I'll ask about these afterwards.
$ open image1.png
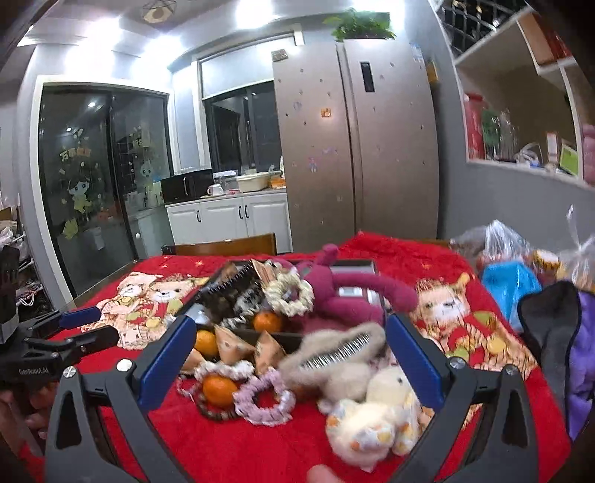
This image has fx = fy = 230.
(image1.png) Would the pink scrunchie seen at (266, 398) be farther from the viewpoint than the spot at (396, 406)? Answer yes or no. yes
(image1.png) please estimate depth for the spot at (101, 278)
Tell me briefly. The spot at (101, 278) sits about 139.7 cm away.
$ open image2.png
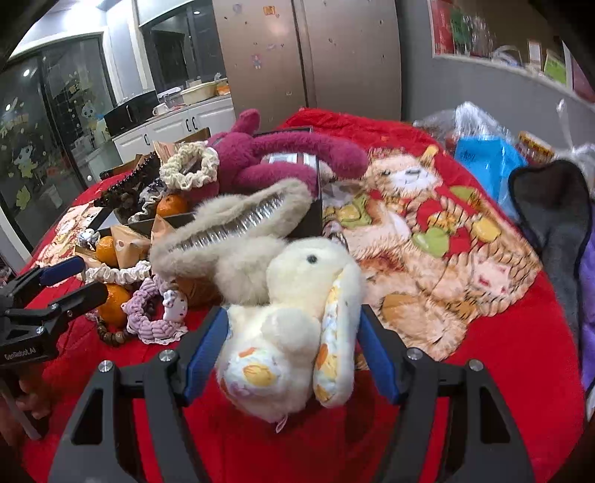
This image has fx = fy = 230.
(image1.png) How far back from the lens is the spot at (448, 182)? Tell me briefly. That's 101.5 cm.
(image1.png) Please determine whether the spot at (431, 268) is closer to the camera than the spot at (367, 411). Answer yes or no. no
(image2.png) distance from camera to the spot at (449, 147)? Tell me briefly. Around 31.9 cm.
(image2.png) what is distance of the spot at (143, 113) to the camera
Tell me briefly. I'd say 138.5 cm.
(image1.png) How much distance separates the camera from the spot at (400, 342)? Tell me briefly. Roughly 9.1 cm from the viewpoint.
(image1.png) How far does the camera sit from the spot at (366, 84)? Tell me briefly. 95.2 cm from the camera.
